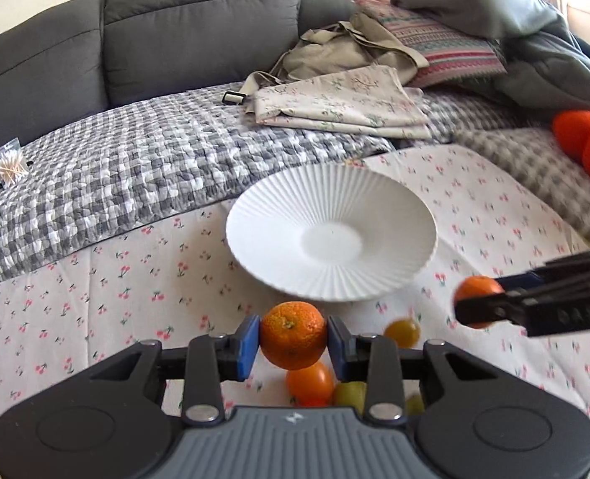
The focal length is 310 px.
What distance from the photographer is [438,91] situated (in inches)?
24.45

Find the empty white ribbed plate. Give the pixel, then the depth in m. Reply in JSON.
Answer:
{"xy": [281, 235], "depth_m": 0.335}

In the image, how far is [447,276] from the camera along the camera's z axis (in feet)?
0.974

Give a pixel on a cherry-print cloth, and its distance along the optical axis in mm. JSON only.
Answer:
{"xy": [88, 293], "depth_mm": 296}

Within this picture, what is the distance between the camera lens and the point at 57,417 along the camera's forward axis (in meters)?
0.046

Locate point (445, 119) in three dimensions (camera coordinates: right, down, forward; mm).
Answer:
(302, -243, 540)

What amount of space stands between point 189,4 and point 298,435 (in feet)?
3.180

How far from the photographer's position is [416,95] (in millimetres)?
563

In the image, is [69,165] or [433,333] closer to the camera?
[433,333]

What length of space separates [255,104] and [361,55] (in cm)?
32.9

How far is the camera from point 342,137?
47.1 centimetres

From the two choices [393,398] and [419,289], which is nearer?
[393,398]

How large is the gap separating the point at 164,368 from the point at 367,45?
782 millimetres

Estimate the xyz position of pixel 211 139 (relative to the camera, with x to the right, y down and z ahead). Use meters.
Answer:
(-0.126, -0.151, 0.441)

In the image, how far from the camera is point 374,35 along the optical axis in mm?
648

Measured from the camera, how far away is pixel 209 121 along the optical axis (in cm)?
49.4

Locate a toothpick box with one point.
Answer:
(9, 166)

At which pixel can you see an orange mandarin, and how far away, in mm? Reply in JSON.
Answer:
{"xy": [294, 335], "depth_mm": 134}

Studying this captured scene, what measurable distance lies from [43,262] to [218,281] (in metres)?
0.270

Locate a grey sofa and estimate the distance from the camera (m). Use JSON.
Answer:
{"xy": [172, 29], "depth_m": 0.658}

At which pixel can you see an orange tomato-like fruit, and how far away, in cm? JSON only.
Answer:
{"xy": [310, 381], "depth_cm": 20.3}

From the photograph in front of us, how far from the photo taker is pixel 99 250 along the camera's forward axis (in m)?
0.345

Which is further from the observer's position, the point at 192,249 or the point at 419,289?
the point at 192,249
